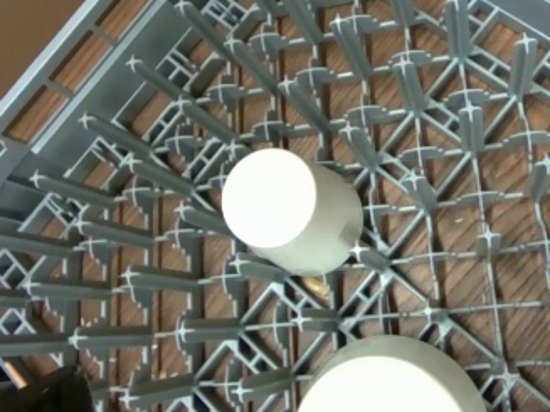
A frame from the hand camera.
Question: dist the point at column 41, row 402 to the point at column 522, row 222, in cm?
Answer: 34.9 centimetres

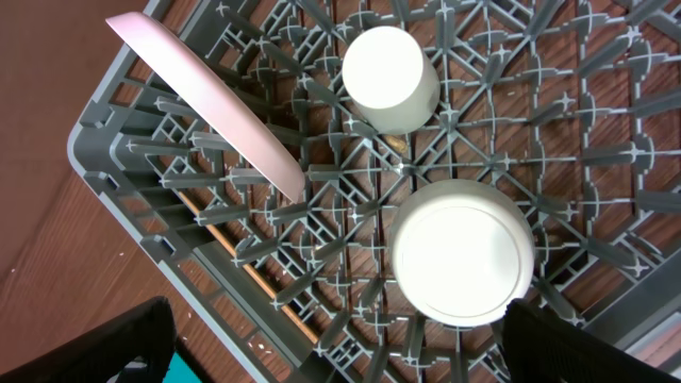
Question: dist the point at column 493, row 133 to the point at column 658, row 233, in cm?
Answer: 15.5 centimetres

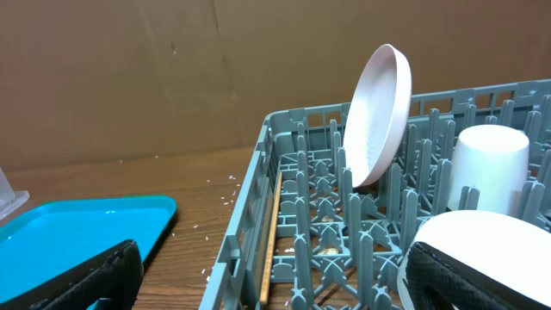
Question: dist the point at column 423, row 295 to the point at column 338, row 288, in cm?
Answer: 21.8 centimetres

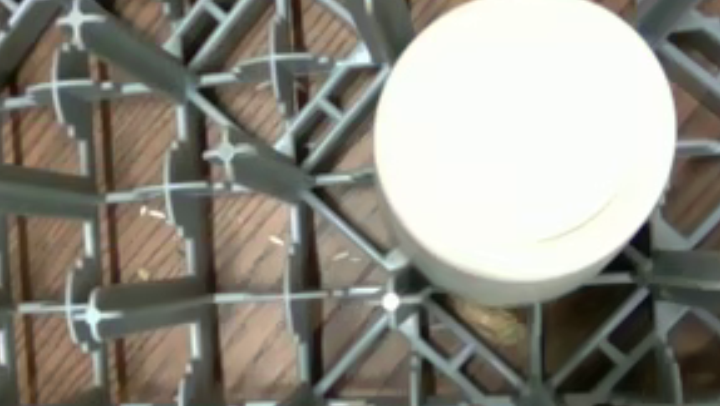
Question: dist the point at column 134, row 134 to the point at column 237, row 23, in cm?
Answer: 5.5 centimetres

